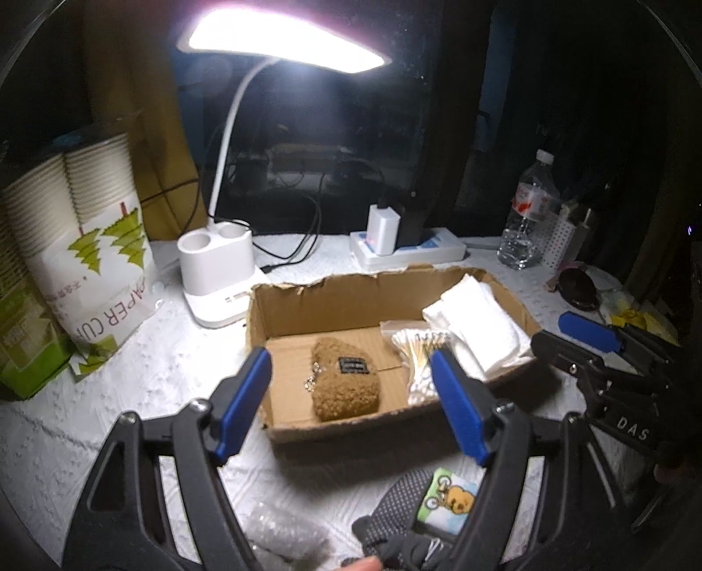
Which of these two is further from the camera: the lit white desk lamp at (220, 272), the torn cardboard box at (307, 299)?
lit white desk lamp
Estimate the distance between the camera and the brown fuzzy pouch at (345, 378). (in millimetres) Leave out the unit.
199
i need the depth for point (163, 295)
(in millimetres) Leave out the unit.
275
In terms of distance to the camera, which is greater: the white folded cloth at (478, 330) or the grey dotted glove at (395, 505)?
white folded cloth
Order the cartoon-bear pack at (448, 501) and point (438, 352) by distance to the camera: which is closest?
point (438, 352)
Between the brown fuzzy pouch at (345, 378) and point (468, 429), what's the distance? (in millimetres) Leave out the unit.
137
Which is nearest the camera out of point (468, 429) and point (354, 281)?
point (468, 429)
